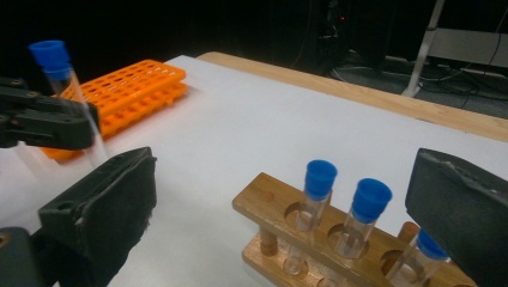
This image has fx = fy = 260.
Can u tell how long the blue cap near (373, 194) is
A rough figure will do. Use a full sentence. Taking its longest dimension, the blue cap near (373, 194) measures about 2 cm.
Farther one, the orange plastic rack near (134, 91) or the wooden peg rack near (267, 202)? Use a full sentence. Comparing how far the orange plastic rack near (134, 91) and the wooden peg rack near (267, 202) are from the camera, the farther is the orange plastic rack.
